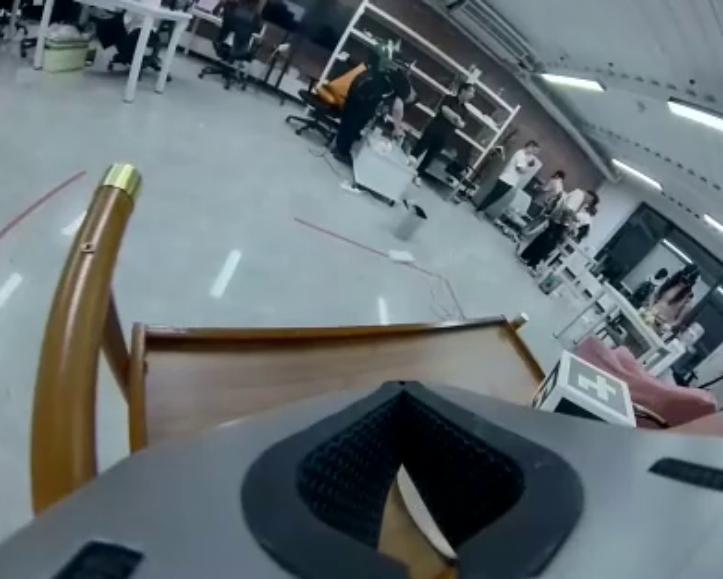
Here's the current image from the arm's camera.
Checking: how far is the point at [298, 54] from the tray @ [304, 361]? Use meters. Answer in a sentence. Answer: It comes to 4.70 meters.
Checking: how far is the point at [296, 63] from the point at [171, 63]? Use meters. Answer in a sentence. Answer: It comes to 1.80 meters.
Checking: how far is the point at [341, 154] from the point at [422, 219]? Use meters. Answer in a sentence. Answer: It comes to 1.34 meters.
Checking: how far is the point at [370, 185] from the point at [601, 163]? Use meters. Answer in a sentence. Answer: It comes to 5.15 meters.
is the tray @ [304, 361] closer than 0.1 meters to the camera
Write 1 for yes and 0 for no. Answer: 0
Camera-to-point at [296, 63] range? Use meters. Tell me briefly. Answer: Close to 3.38 meters.
I'd like to know which is nearer the camera: the point at [601, 163] or the point at [370, 185]. Tell me briefly. Answer: Looks like the point at [370, 185].
Depth order question: does the point at [298, 54] come after the point at [341, 154] going away from the camera? Write 1 for yes and 0 for no. Answer: 1
